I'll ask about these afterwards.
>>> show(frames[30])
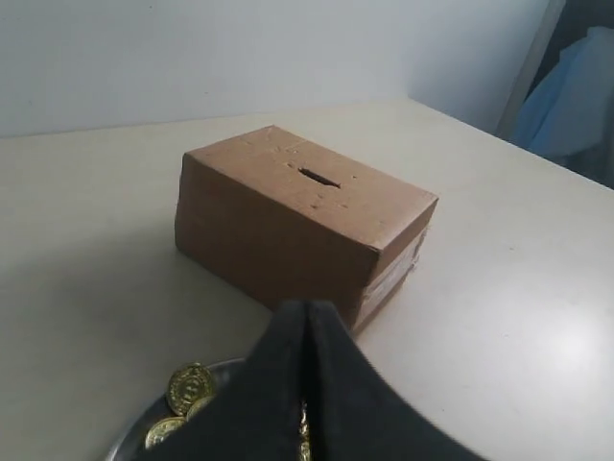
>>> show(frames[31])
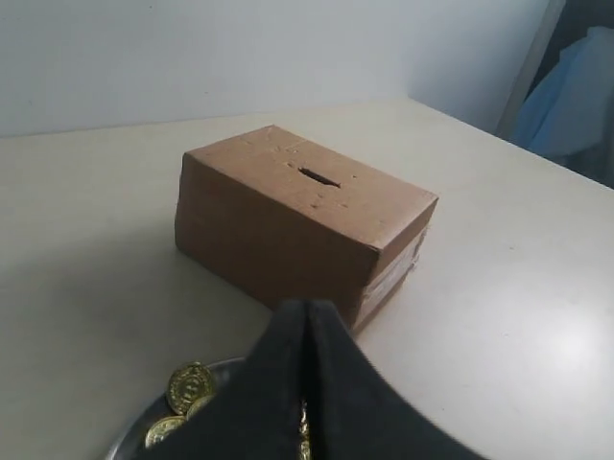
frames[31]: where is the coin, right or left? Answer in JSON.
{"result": "left"}
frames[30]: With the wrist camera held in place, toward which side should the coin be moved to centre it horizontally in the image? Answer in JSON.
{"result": "right"}
